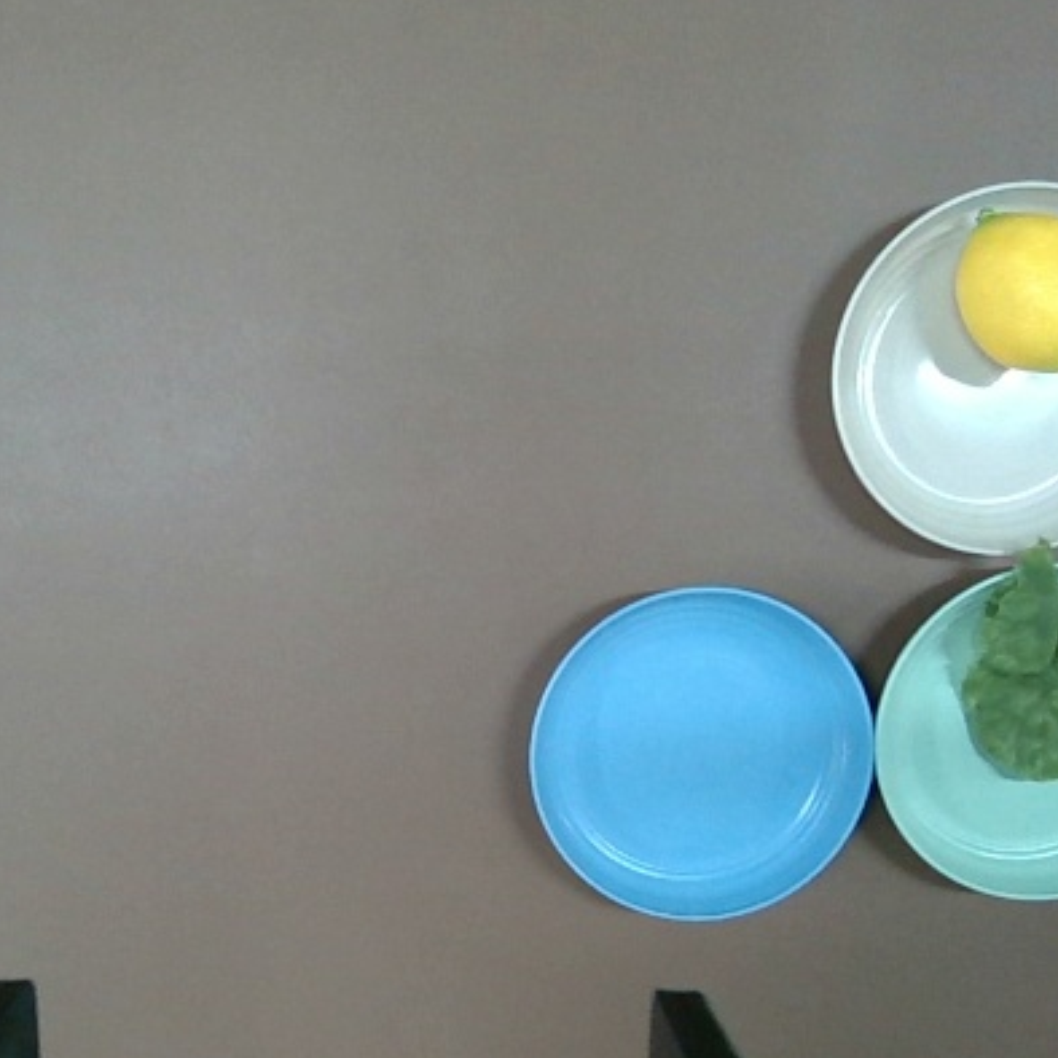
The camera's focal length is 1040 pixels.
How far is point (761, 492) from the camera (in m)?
0.600
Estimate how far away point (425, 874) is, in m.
0.642
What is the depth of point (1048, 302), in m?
0.518
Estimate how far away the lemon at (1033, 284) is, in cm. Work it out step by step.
True size ≈ 7.9 cm
Opposite edges: (1030, 368), (1037, 213)
Apparent size = √((1037 - 1030)² + (368 - 213)²) = 155 px
Depth = focal length · true size / apparent size = 1040 · 7.9 / 155 = 53.0 cm
